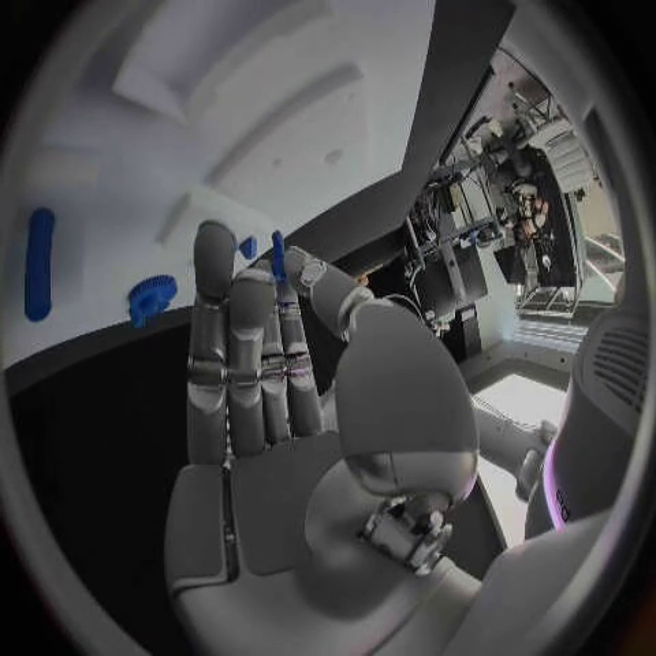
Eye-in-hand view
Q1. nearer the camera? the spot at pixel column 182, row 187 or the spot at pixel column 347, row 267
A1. the spot at pixel column 182, row 187

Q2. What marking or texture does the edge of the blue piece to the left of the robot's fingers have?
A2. Small ridges or teeth

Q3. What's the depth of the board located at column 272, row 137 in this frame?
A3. approximately 93 millimeters

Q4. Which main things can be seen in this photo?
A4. A grey robot hand, several blue pieces, a white surface with a dark edge, and a cluttered work area in the background.

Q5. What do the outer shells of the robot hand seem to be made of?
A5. Smooth grey plastic

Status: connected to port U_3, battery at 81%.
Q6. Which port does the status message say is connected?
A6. The connected port is U_3.

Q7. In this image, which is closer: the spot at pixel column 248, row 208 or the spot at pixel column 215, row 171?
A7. the spot at pixel column 215, row 171

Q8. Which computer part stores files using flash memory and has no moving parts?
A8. A solid-state drive

